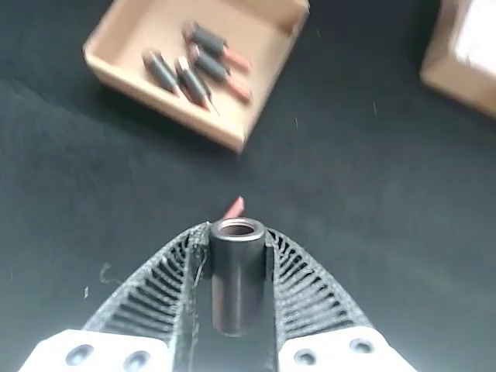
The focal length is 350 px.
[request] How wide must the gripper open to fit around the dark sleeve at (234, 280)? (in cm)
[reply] 1.9 cm
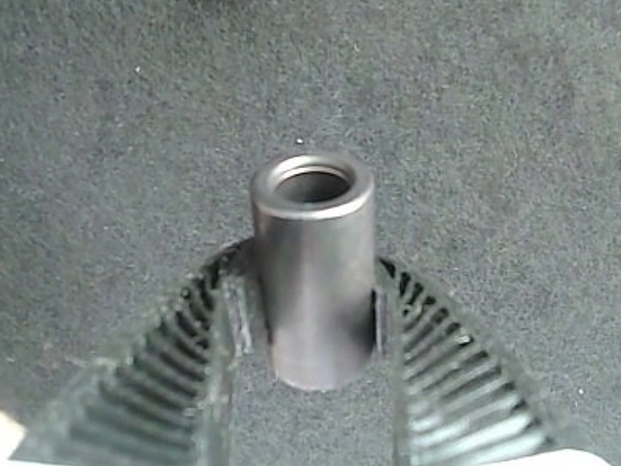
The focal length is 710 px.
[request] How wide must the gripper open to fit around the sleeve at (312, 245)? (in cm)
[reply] 1.8 cm
